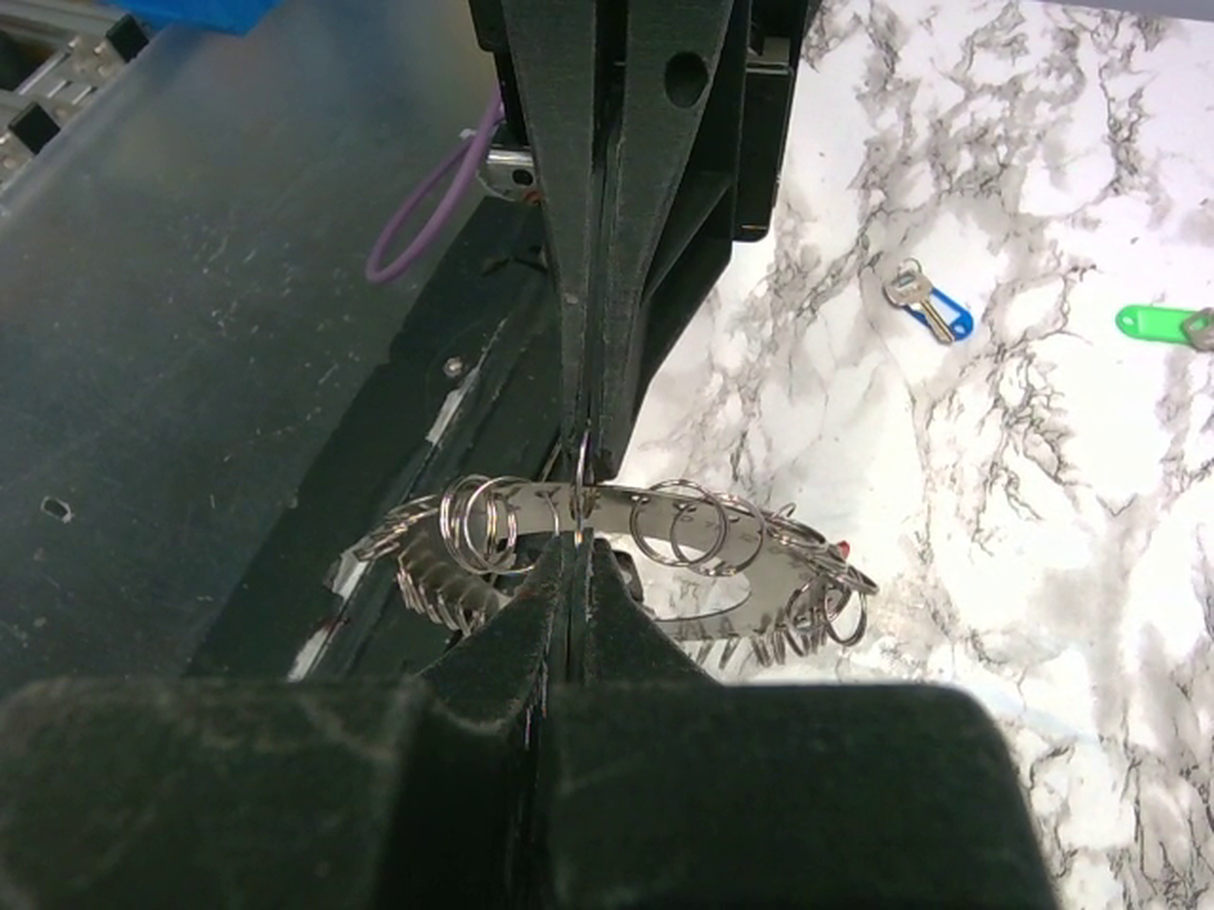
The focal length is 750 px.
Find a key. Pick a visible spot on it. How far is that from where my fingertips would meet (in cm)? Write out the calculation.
Where the fingertips would meet: pixel (581, 557), depth ≈ 14.9 cm
Key: pixel (907, 289), depth ≈ 43.5 cm
Ahead = object depth - fingertip depth = 43.5 - 14.9 = 28.6 cm
Right of the fingertips ≈ 17.9 cm
Down from the fingertips ≈ -11.9 cm
Total distance = √(ahead² + right² + down²) = √(28.6² + 17.9² + (-11.9)²) = 35.8 cm
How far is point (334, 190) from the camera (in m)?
0.527
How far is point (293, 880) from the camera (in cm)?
2.9
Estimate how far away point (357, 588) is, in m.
0.385
